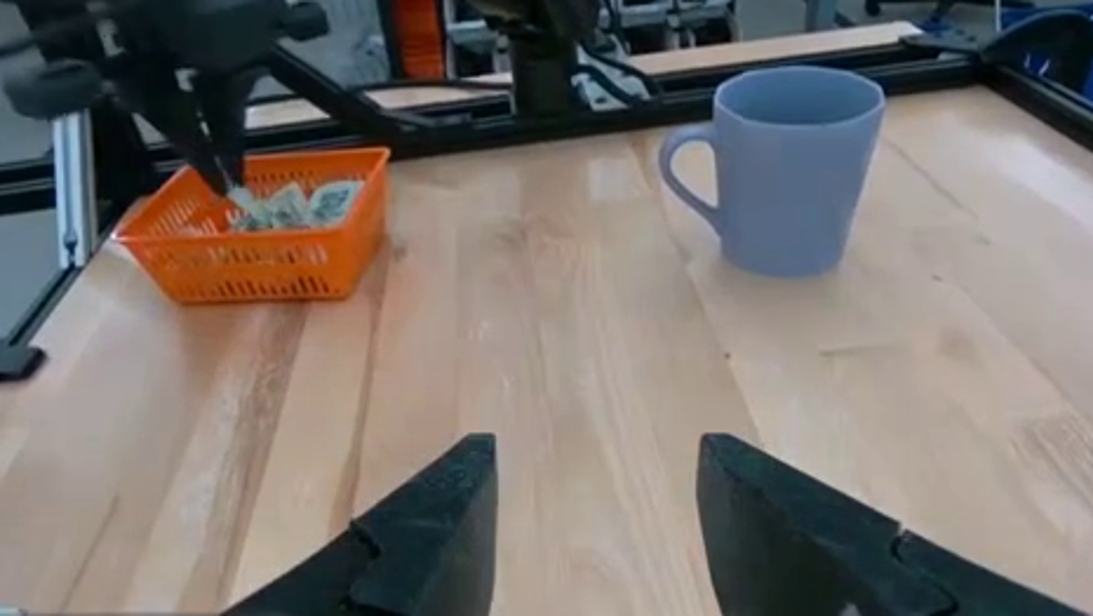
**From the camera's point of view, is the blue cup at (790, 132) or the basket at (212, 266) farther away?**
The basket.

